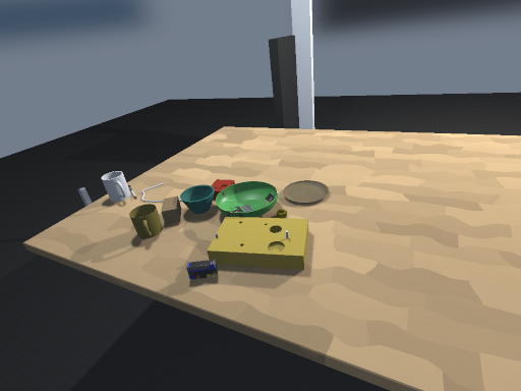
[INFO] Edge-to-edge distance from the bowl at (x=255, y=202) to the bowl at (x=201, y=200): 0.5 inches
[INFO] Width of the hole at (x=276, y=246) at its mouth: 1.5 inches
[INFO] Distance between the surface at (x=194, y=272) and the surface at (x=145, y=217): 9.3 inches
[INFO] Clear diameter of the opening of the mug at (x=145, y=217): 2.7 inches
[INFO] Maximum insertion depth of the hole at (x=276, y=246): 0.3 inches
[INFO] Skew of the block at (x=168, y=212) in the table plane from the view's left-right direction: 79°
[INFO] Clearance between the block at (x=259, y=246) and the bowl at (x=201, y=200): 4.0 inches
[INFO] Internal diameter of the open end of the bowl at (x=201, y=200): 3.7 inches
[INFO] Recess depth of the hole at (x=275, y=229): 0.6 inches
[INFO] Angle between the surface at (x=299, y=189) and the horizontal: 2°
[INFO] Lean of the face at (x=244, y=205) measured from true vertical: 89°
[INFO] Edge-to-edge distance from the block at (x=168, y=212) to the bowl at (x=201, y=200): 0.5 inches
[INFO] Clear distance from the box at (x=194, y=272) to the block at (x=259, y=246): 0.9 inches
